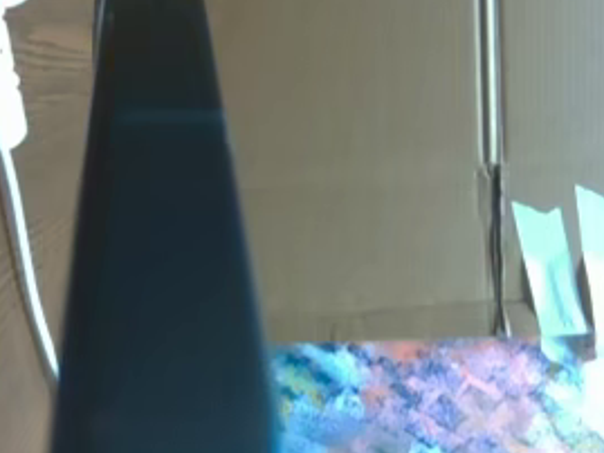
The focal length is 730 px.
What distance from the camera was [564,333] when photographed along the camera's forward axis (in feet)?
3.175

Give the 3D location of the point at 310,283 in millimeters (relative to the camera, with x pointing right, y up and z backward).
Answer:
(7, -73, -960)

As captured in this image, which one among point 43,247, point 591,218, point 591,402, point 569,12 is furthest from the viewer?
point 591,402

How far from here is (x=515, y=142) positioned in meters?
0.904

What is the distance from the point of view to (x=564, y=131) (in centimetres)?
89.9

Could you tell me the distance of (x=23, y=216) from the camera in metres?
0.587

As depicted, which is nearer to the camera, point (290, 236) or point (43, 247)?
point (43, 247)

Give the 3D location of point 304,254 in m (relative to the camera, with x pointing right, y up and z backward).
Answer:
(-0.001, -0.035, -0.949)

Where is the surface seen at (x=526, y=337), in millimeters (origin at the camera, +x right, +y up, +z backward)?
(269, -137, -973)

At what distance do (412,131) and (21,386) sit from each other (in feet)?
1.789

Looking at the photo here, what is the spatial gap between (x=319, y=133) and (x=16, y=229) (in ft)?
1.437

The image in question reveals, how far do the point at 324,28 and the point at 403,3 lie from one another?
0.089 m

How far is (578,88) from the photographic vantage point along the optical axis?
2.903 ft

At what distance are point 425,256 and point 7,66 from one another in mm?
582

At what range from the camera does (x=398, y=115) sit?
896 mm

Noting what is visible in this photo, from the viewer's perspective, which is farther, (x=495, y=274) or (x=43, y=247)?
(x=495, y=274)

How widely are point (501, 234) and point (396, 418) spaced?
284mm

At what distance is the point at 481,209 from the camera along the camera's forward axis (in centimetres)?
92.7

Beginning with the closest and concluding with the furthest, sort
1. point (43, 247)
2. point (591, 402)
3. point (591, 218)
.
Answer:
point (43, 247)
point (591, 218)
point (591, 402)

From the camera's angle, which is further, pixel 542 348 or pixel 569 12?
pixel 542 348

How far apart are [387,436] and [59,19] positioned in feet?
2.254

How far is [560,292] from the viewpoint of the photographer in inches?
37.54

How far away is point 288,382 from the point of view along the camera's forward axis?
1011 millimetres
